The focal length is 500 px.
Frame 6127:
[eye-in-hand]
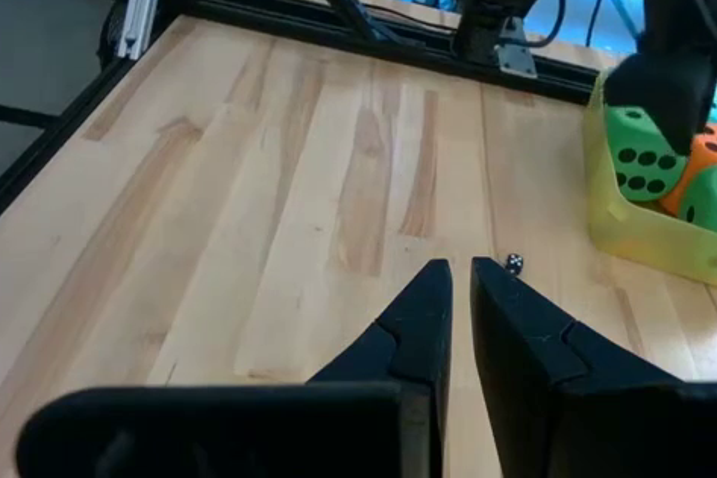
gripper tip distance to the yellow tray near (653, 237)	0.399 m.
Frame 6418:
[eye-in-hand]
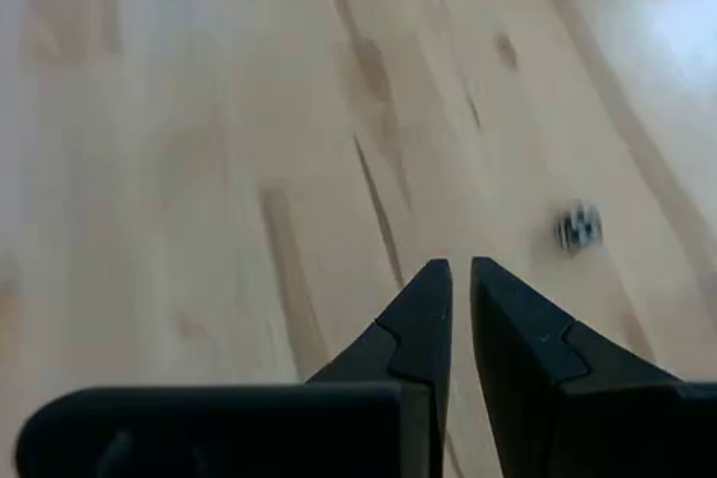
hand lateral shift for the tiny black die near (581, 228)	Right: 0.055 m.
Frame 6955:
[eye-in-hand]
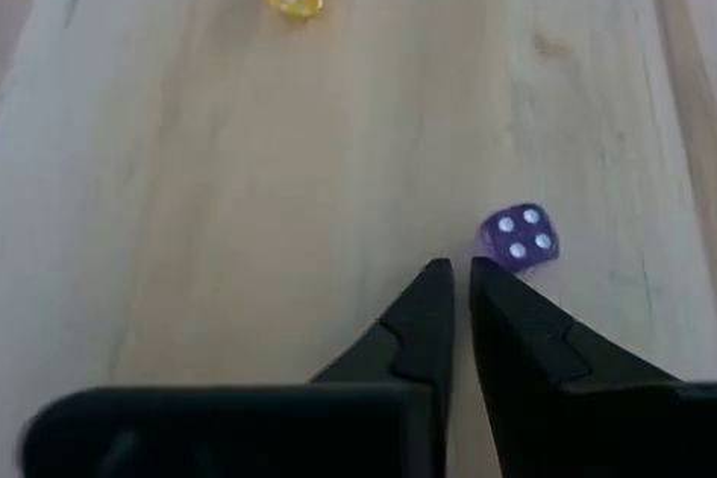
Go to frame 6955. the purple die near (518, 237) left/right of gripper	Right.
